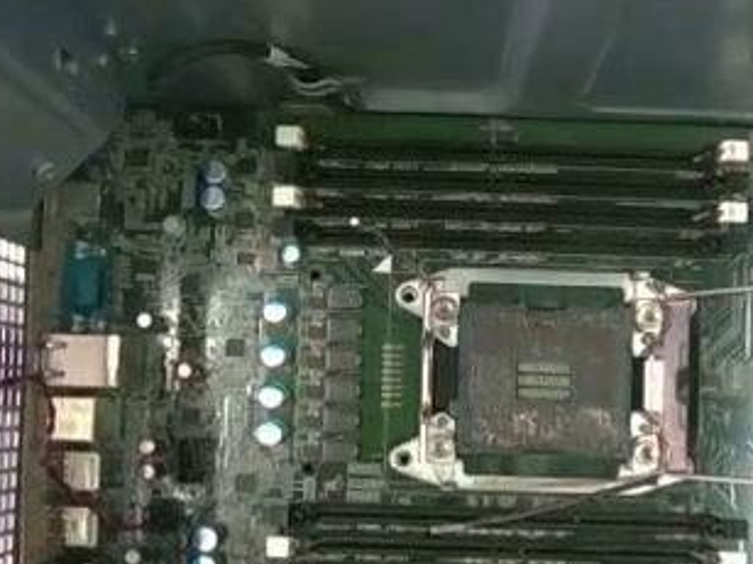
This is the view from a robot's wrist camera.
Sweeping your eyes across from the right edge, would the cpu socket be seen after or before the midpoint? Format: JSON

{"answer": "before"}

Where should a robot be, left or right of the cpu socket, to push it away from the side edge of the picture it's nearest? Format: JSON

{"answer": "right"}

